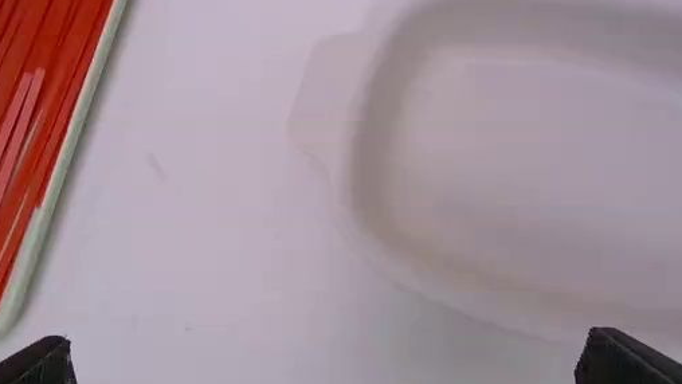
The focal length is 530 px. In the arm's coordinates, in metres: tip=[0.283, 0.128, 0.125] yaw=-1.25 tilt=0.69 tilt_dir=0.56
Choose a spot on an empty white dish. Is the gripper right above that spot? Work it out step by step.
Empty white dish: pixel (540, 165)
Where the gripper would land: (396, 315)
Error right in the image ≈ 0.070 m
Error up in the image ≈ 0.067 m
Image right, in the arm's axes = (cos(yaw), sin(yaw)) = (cos(-1.25), sin(-1.25)) = (0.315, -0.949)
Image up, in the arm's axes = (-sin(yaw), cos(yaw)) = (0.949, 0.315)
Move = error right × image right + error up × image up = 0.070 × (0.315, -0.949) + 0.067 × (0.949, 0.315) = (0.086, -0.045) m
Goal = tip + move = (0.283, 0.128) + (0.086, -0.045) = (0.369, 0.083) m
Length of the move = √(0.086² + (-0.045)²) = 0.097 m
Lined up (within 0.02 m)? 0.097 ≥ 0.02, so no
